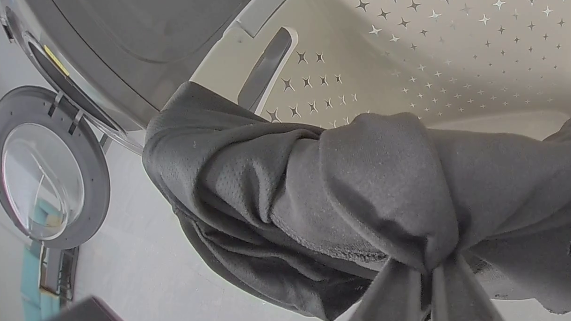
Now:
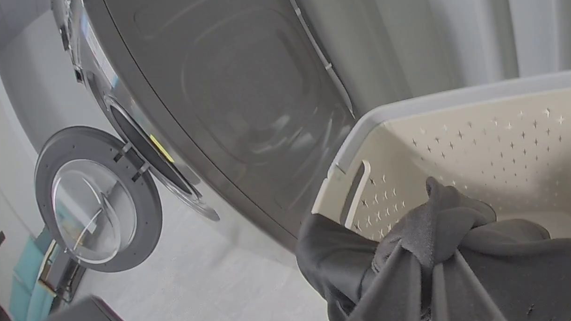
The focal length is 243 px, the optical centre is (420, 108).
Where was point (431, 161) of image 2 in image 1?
[389, 34]
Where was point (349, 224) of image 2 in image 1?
[259, 110]
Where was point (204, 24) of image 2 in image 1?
out of view
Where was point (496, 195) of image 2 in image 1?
[478, 85]
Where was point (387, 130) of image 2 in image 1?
out of view
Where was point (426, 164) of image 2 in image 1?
[381, 39]
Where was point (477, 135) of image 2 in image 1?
out of view
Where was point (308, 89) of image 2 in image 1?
out of view
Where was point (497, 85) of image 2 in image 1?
out of view
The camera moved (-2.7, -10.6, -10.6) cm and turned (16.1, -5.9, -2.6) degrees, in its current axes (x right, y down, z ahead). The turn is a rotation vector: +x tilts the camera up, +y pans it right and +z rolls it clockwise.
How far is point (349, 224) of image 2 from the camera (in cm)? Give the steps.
Match in image 1: (259, 110)
Lens distortion: too large to triangulate
Depth ≈ 30.3 cm
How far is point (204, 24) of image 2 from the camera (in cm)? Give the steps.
Match in image 1: out of view, so can't triangulate
Depth ≈ 30.6 cm
